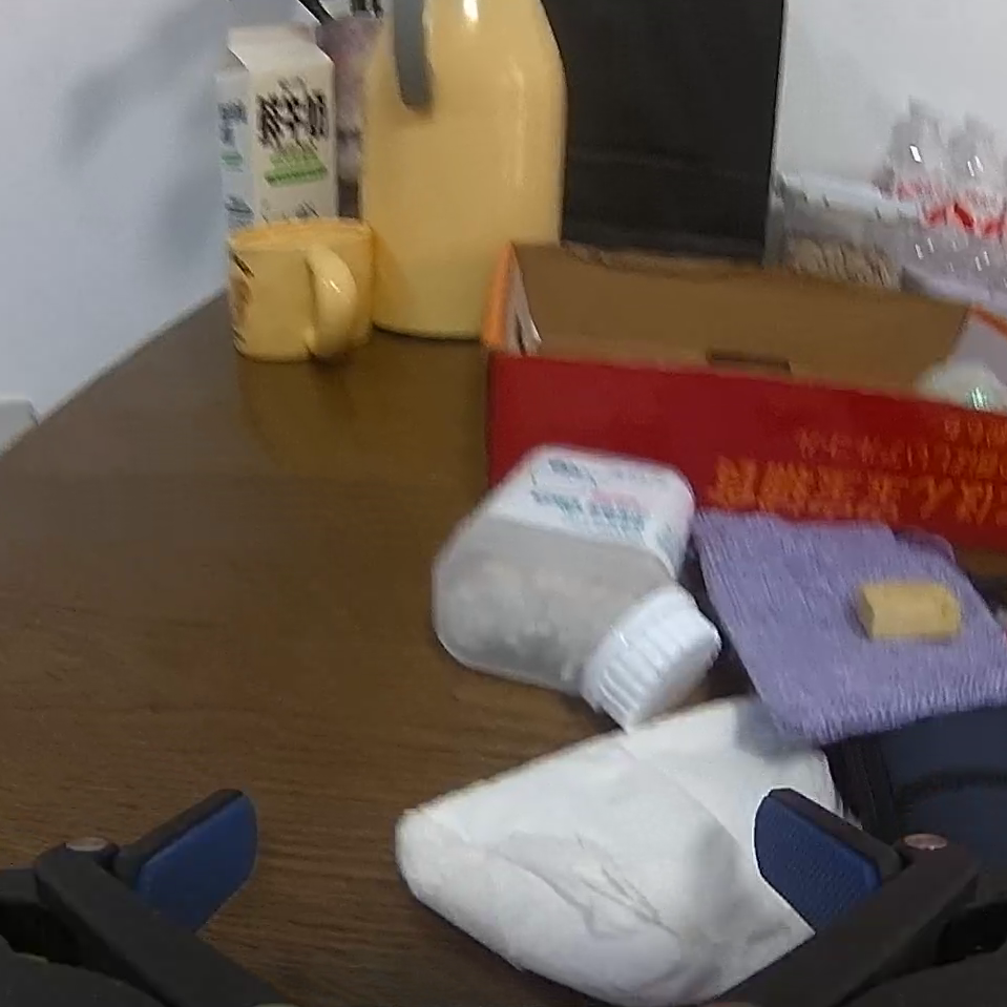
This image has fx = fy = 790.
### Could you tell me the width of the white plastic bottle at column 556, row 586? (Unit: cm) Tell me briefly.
Around 7.6 cm, I'd say.

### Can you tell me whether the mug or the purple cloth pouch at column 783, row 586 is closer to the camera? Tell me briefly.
The purple cloth pouch is nearer the lens.

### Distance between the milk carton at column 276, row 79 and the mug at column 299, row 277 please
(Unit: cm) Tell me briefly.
Estimated: 20.3 cm.

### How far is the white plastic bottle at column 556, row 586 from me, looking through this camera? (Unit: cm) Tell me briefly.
It's 21.4 cm away.

